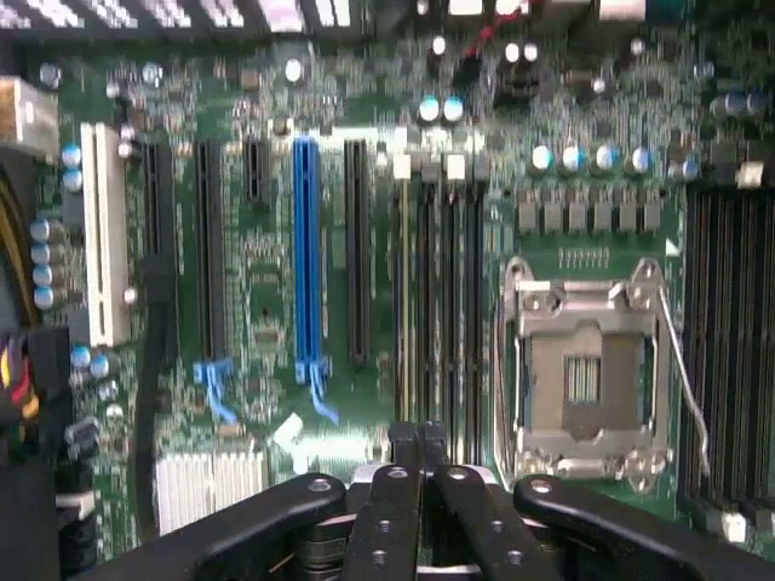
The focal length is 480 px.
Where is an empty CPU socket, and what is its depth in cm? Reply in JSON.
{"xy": [581, 362], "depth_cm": 20.2}
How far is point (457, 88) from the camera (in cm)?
19.7
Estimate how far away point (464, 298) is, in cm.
20.0
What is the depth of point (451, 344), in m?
0.201
